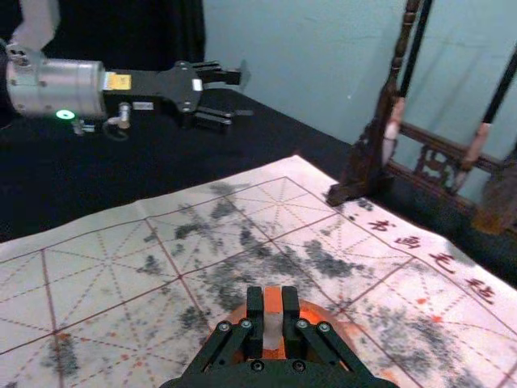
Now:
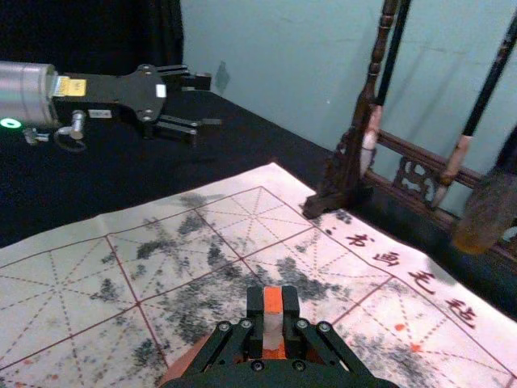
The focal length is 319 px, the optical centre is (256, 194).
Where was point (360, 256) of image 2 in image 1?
[383, 240]
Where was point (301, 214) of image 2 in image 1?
[325, 202]
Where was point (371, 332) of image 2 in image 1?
[394, 305]
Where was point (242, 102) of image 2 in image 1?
[263, 99]
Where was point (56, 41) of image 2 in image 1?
[86, 42]
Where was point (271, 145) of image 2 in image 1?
[292, 139]
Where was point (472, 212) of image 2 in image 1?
[490, 195]
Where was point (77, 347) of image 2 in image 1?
[129, 312]
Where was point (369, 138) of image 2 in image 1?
[391, 129]
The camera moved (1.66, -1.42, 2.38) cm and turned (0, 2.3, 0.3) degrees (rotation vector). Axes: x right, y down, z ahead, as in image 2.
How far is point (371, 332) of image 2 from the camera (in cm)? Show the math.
Same point in image 1: (394, 305)
Lens distortion: small
Corrected for the turn = (394, 305) rotated by (0, -2.3, -0.3) degrees = (380, 303)
Parallax in y = 303 − 332 = -29 px
Pixels from centre = 303 − 194 = 109 px
Depth = (focal length × move down − pixels from centre × move ahead) / parallax = (319 × (-1.42) − 109 × 2.38) / (-29) = (-452.98 − 259.42) / (-29) = -712.4 / (-29) = 24.6 cm
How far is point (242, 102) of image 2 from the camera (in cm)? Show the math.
Same point in image 1: (263, 99)
Lens distortion: small
Corrected for the turn = (263, 99) rotated by (0, -2.3, -0.3) degrees = (250, 99)
Parallax in x = 250 − 242 = 8 px, too small to triangulate
Depth ≈ 70.4 cm
